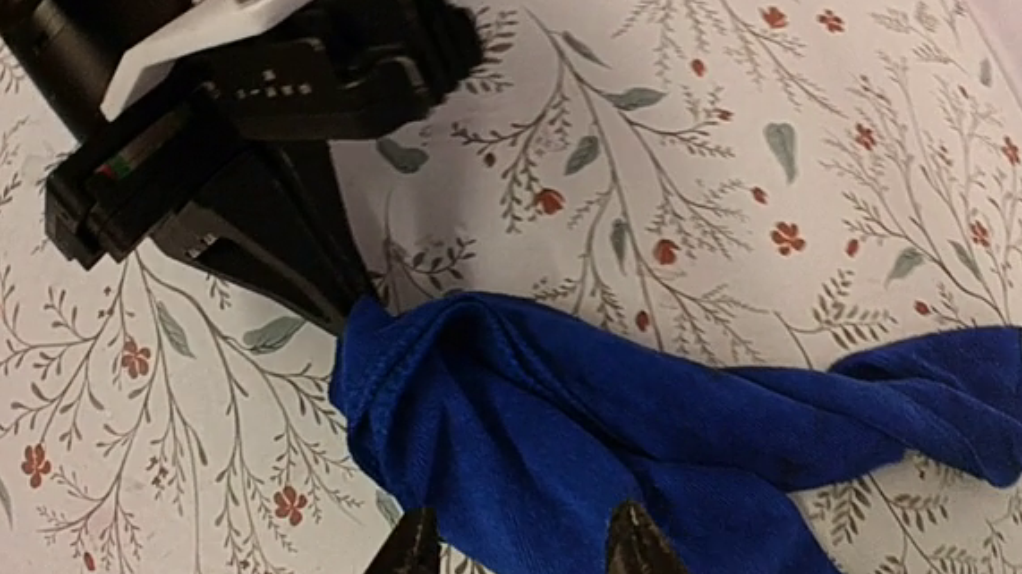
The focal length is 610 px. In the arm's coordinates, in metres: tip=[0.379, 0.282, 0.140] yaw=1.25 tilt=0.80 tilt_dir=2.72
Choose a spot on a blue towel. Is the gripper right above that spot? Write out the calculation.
Blue towel: pixel (498, 410)
Where the gripper would land: (494, 487)
Offset right in the picture ≈ 0.002 m
Offset up in the picture ≈ 0.025 m
Picture right, in the arm's axes = (cos(yaw), sin(yaw)) = (cos(1.25), sin(1.25)) = (0.315, 0.949)
Picture up, in the arm's axes = (-sin(yaw), cos(yaw)) = (-0.949, 0.315)
Move = offset right * picture right + offset up * picture up = 0.002 * (0.315, 0.949) + 0.025 * (-0.949, 0.315) = (-0.023, 0.010) m
Target = tip + move = (0.379, 0.282) + (-0.023, 0.010) = (0.356, 0.292) m
Distance to move = sqrt((-0.023)^2 + 0.010^2) = 0.025 m
Lined up (within 0.02 m)? 0.025 >= 0.02, so no
